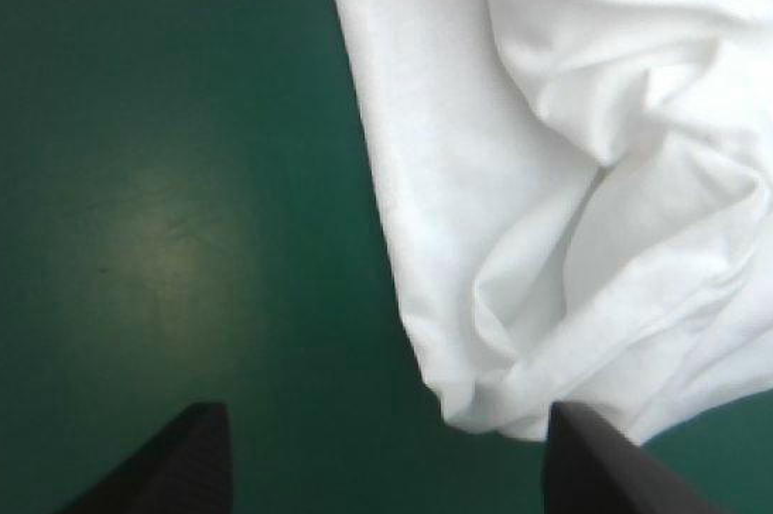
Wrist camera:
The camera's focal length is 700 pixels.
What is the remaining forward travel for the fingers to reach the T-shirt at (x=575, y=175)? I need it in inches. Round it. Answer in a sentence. In the gripper's forward direction, the gap from the tips to the T-shirt at (x=575, y=175) measures 3 inches.
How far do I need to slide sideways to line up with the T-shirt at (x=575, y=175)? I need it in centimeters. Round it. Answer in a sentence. The left/right displacement of the T-shirt at (x=575, y=175) relative to the tool tip is 5 centimeters to the right.
